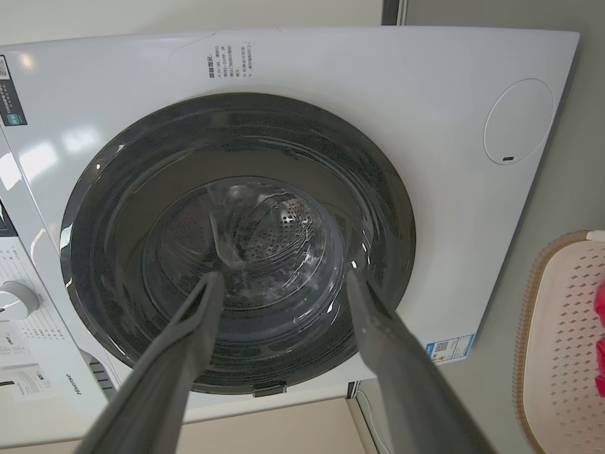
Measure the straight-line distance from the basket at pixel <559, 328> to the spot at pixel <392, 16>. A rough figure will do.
About 32 inches
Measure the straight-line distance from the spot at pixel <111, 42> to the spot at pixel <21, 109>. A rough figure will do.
About 5 inches
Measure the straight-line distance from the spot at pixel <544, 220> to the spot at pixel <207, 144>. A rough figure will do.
About 20 inches
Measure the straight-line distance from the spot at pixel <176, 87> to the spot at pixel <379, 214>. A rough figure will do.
About 12 inches
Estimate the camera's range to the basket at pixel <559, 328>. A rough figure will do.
About 16 inches
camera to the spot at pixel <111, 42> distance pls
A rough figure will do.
About 12 inches
